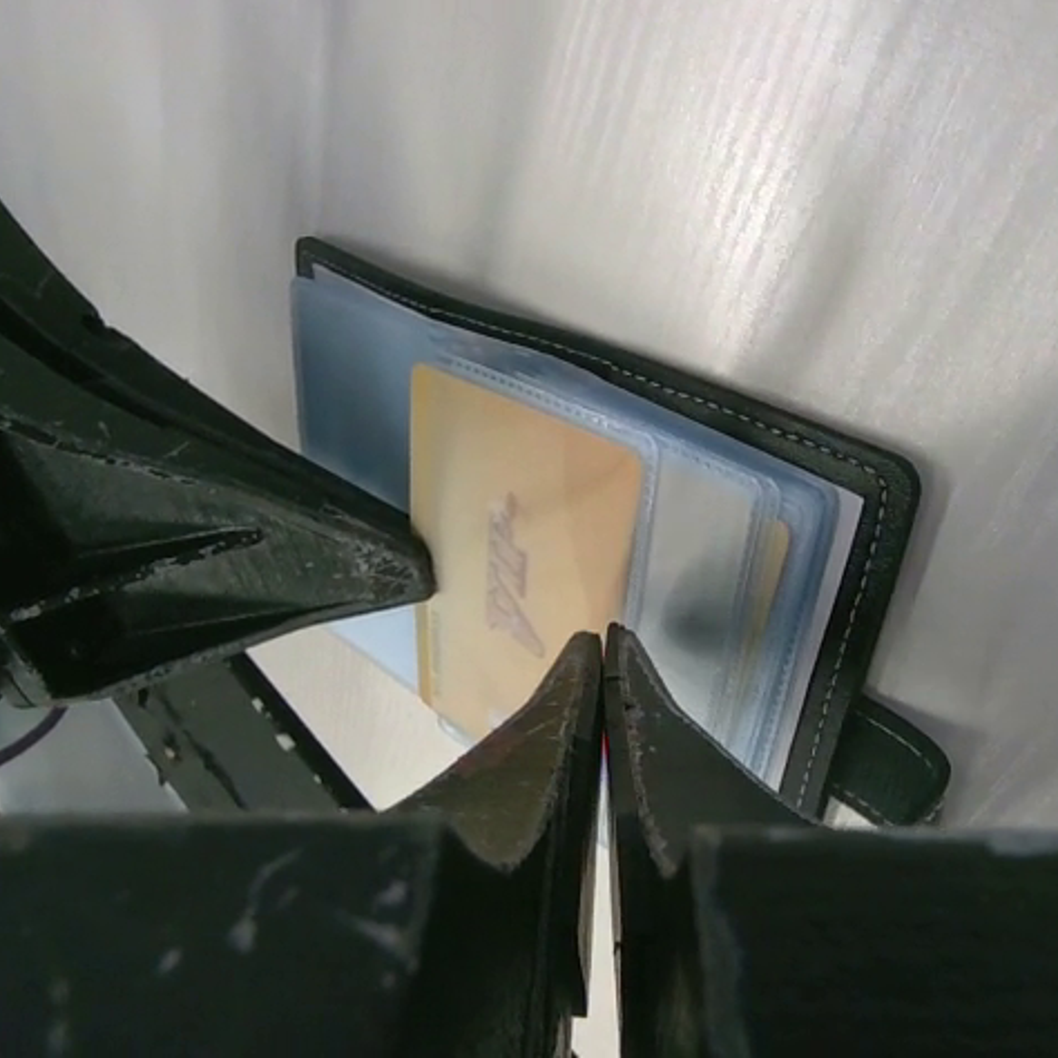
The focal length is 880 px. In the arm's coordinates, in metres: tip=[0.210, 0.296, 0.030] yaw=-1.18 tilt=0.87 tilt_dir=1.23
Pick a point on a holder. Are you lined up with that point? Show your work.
Holder: pixel (862, 579)
Where the gripper would land if it went straight down: (670, 615)
Offset right in the picture ≈ 0.039 m
Offset up in the picture ≈ 0.019 m
Picture right, in the arm's axes = (cos(yaw), sin(yaw)) = (cos(-1.18), sin(-1.18)) = (0.381, -0.925)
Picture up, in the arm's axes = (-sin(yaw), cos(yaw)) = (0.925, 0.381)
Move = offset right · picture right + offset up · picture up = 0.039 · (0.381, -0.925) + 0.019 · (0.925, 0.381) = (0.032, -0.029) m
New position = tip + move = (0.210, 0.296) + (0.032, -0.029) = (0.242, 0.267) m
Distance to move = √(0.032² + (-0.029)²) = 0.043 m
Lined up (within 0.02 m)? 0.043 ≥ 0.02, so no
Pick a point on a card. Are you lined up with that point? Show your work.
Card: pixel (527, 556)
Where the gripper would land if it went straight down: (670, 615)
Offset right in the picture ≈ -0.027 m
Offset up in the picture ≈ 0.007 m
Picture right, in the arm's axes = (cos(yaw), sin(yaw)) = (cos(-1.18), sin(-1.18)) = (0.381, -0.925)
Picture up, in the arm's axes = (-sin(yaw), cos(yaw)) = (0.925, 0.381)
Move = offset right · picture right + offset up · picture up = -0.027 · (0.381, -0.925) + 0.007 · (0.925, 0.381) = (-0.004, 0.028) m
New position = tip + move = (0.210, 0.296) + (-0.004, 0.028) = (0.206, 0.324) m
Distance to move = √((-0.004)² + 0.028²) = 0.028 m
Lined up (within 0.02 m)? 0.028 ≥ 0.02, so no
